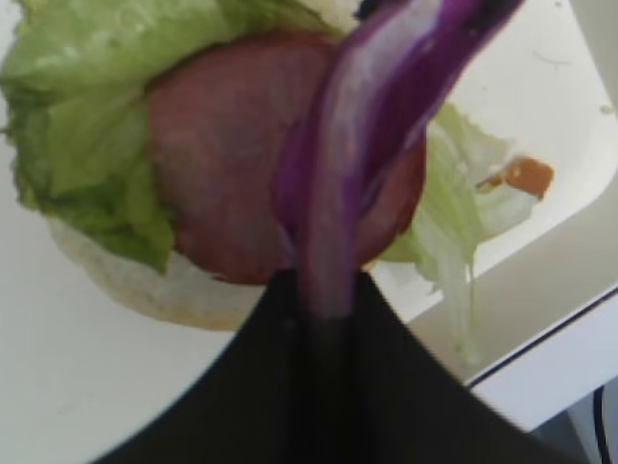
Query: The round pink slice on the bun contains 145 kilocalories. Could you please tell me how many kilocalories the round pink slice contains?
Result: The round pink slice contains 145 kilocalories.
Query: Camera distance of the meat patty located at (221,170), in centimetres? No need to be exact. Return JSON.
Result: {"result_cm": 14}
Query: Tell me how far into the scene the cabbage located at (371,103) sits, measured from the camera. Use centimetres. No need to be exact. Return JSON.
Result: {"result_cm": 9}
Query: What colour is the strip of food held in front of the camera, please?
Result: Purple with a pale stem
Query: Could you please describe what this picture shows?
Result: A dark gripper holds a strip of purple, leafy-looking food above an open sandwich with a round pink slice and green lettuce on a bun, in a pale tray.
